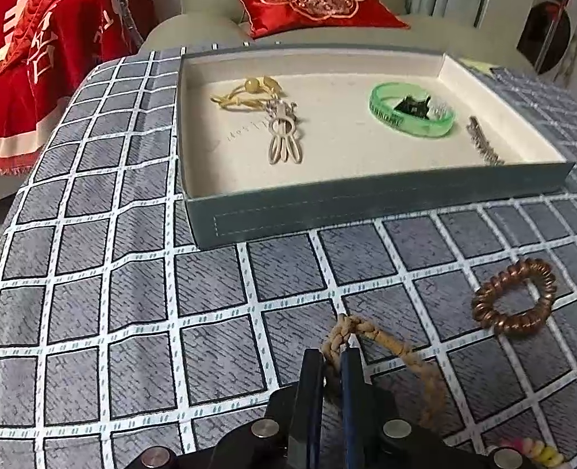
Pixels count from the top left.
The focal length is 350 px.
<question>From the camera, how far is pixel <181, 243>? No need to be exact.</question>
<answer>19 centimeters</answer>
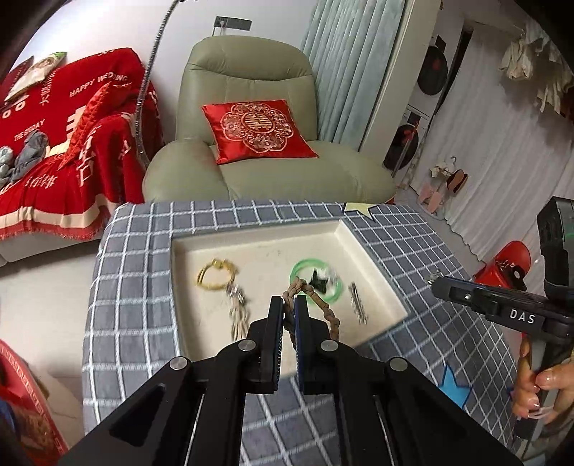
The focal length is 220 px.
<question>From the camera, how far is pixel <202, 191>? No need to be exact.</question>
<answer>54 centimeters</answer>
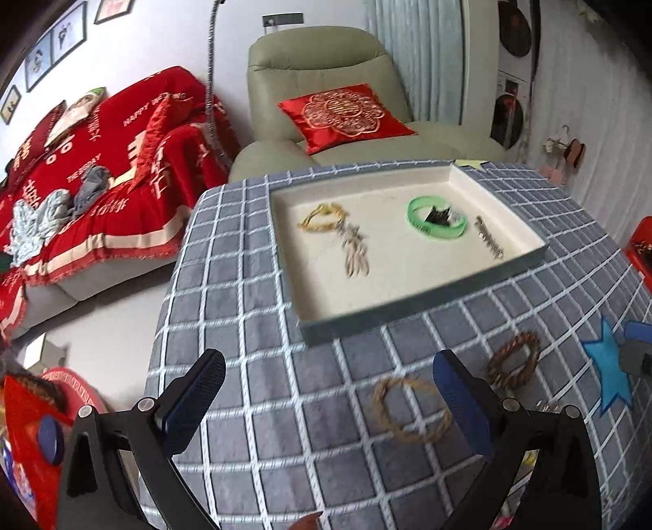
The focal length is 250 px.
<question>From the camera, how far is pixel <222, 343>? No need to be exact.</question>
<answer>20 centimeters</answer>
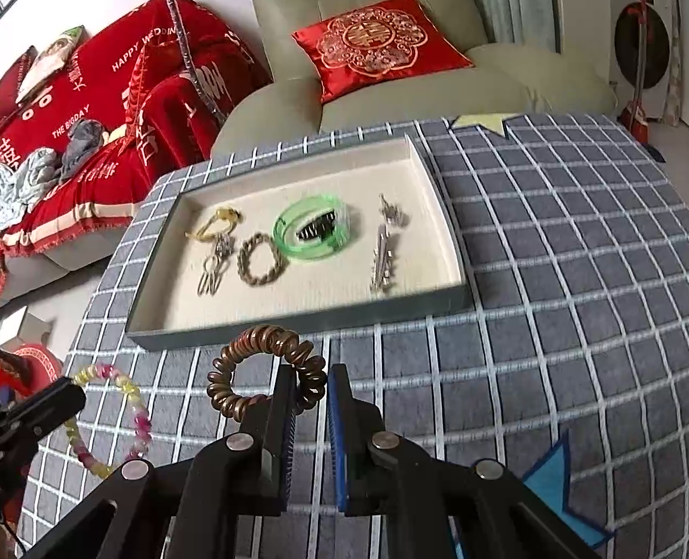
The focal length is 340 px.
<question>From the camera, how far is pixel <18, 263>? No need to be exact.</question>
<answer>105 centimeters</answer>
